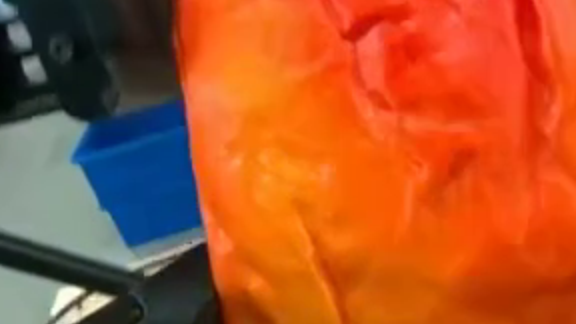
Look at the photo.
**Question:** Quick one: the surface at (69, 171) or the surface at (113, 203), which is farther out from the camera? Answer in JSON.
**Answer:** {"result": "surface at (69, 171)"}

**Question:** I'd like the distance from the camera to the surface at (133, 97). Answer in m. Answer in JSON.
**Answer:** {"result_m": 0.13}

**Question:** Of the surface at (111, 223) and the surface at (5, 87), which one is farther from the camera? Answer in JSON.
**Answer:** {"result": "surface at (111, 223)"}

